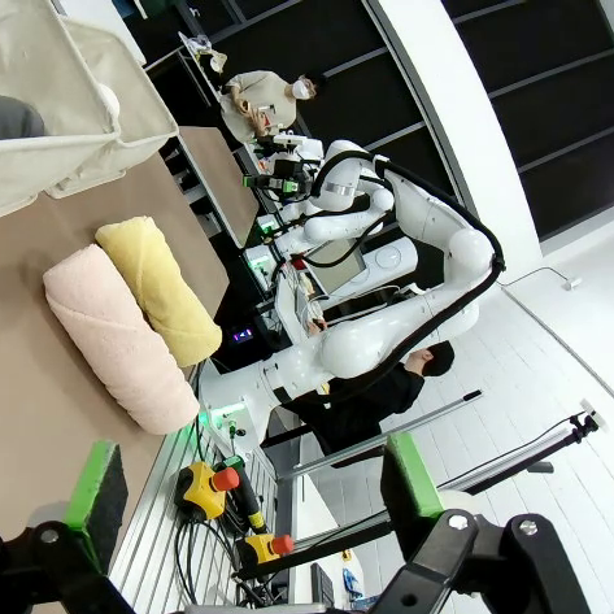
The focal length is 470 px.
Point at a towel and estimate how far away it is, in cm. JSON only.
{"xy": [90, 299], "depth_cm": 43.3}
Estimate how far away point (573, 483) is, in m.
2.213
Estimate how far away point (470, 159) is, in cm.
401.4
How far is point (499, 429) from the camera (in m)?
2.945
